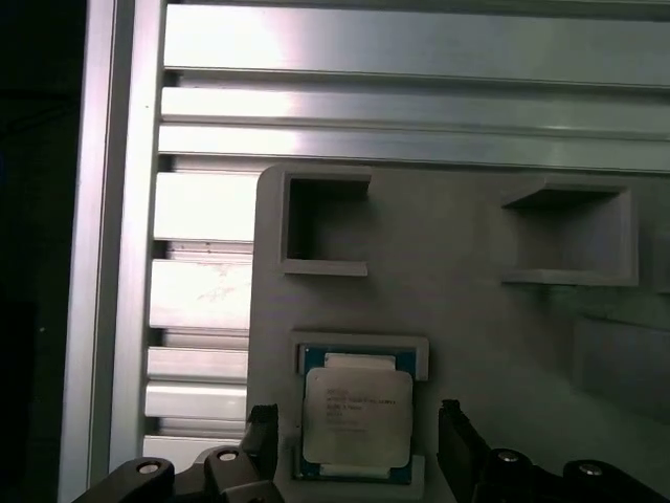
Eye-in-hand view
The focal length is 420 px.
(1) Give me the depth of the small square silvery-grey cpu.
(A) 0.100 m
(B) 0.164 m
(C) 0.442 m
(D) 0.269 m
Solution: (B) 0.164 m
(2) Planning a pinch grasp on the small square silvery-grey cpu: how wide is it?
(A) 0.012 m
(B) 0.043 m
(C) 0.022 m
Solution: (B) 0.043 m
